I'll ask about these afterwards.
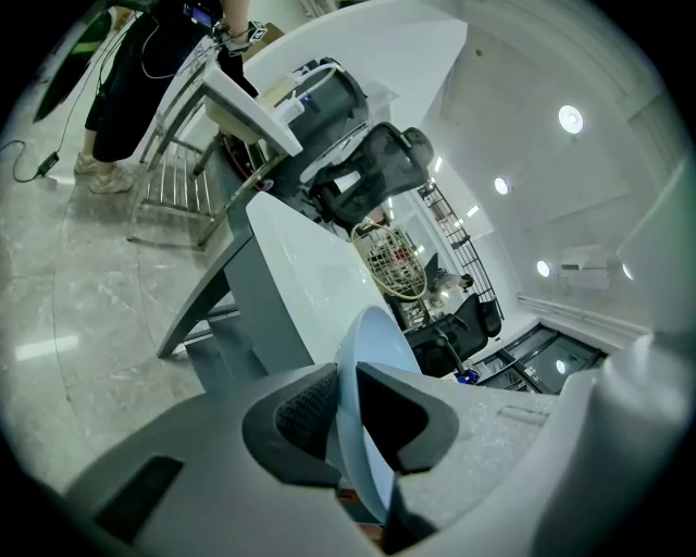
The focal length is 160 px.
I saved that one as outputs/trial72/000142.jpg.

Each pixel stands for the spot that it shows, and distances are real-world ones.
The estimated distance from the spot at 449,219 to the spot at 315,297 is 686.9 centimetres.
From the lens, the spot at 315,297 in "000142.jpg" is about 17.9 centimetres away.
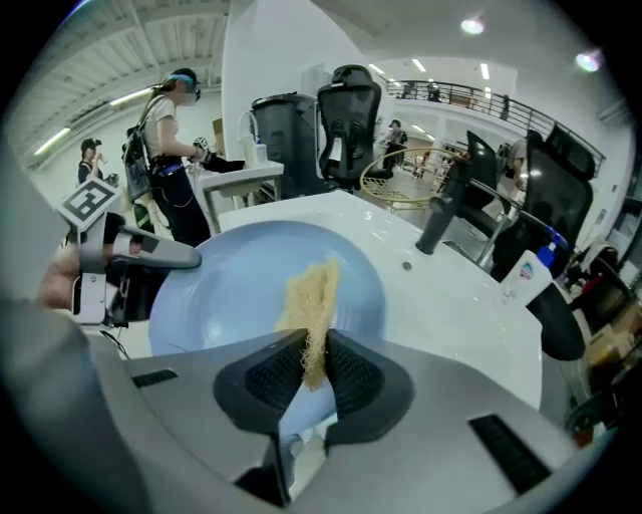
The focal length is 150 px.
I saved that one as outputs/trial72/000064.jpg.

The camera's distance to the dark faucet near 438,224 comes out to 24.5 centimetres.
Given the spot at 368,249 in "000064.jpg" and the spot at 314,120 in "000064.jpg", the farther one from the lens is the spot at 314,120 in "000064.jpg".
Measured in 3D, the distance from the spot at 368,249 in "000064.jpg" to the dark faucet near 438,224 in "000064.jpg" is 14.9 centimetres.
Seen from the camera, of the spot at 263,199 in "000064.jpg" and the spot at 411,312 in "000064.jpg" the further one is the spot at 263,199 in "000064.jpg".
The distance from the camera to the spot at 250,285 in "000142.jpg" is 17.8 centimetres.
